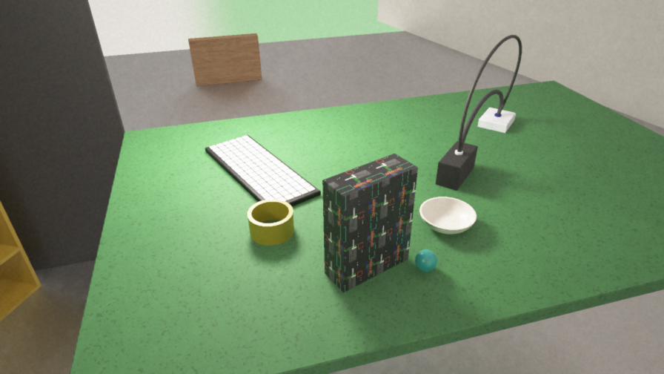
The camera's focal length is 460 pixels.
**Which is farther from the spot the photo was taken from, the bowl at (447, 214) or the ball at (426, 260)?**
bowl

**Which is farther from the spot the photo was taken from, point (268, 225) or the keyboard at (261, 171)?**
keyboard at (261, 171)

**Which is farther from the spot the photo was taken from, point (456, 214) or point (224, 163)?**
point (224, 163)

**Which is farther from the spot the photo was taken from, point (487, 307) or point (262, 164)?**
point (262, 164)

